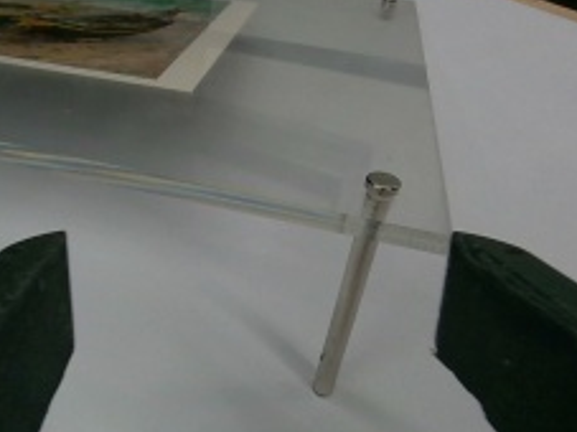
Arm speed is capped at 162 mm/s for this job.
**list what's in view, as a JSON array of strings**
["clear plastic sheet", "shiny metal pin with a round head", "part of a second metal pin", "picture with a pale border", "two dark green gripper fingers", "white surface"]

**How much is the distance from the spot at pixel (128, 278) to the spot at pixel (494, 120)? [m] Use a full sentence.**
Measured in 3D, the distance from the spot at pixel (128, 278) to the spot at pixel (494, 120) is 0.179 m.

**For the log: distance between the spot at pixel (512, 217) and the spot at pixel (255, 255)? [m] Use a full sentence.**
The actual distance between the spot at pixel (512, 217) and the spot at pixel (255, 255) is close to 0.100 m.

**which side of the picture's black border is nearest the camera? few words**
border isn't black, it's off-white

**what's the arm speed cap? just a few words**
162 mm/s

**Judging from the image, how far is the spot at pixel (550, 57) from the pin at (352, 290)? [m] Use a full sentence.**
A string stretched from the spot at pixel (550, 57) to the pin at (352, 290) would measure 0.224 m.

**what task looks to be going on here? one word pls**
assembly

